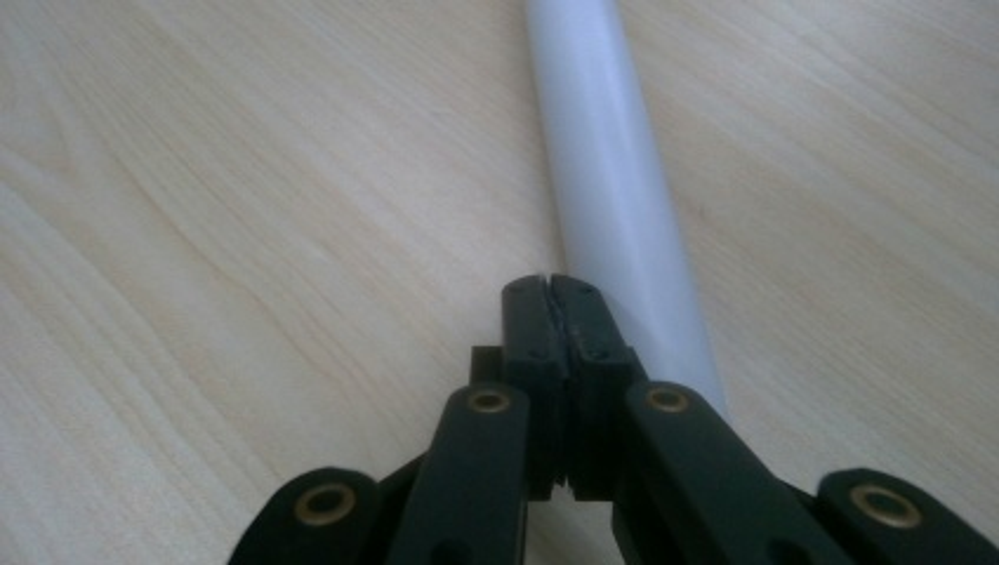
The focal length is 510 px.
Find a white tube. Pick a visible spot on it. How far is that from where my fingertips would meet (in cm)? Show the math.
Where the fingertips would meet: pixel (539, 312), depth ~ 11.2 cm
White tube: pixel (625, 255), depth ~ 9.8 cm
Ahead = object depth - fingertip depth = 9.8 - 11.2 = -1.4 cm
Right of the fingertips ~ 1.6 cm
Down from the fingertips ~ -1.2 cm
Straight-line distance = sqrt(ahead**2 + right**2 + down**2) = sqrt((-1.4)**2 + 1.6**2 + (-1.2)**2) = 2.4 cm
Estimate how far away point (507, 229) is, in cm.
13.1
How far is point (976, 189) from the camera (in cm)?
13.1
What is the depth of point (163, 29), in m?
0.158
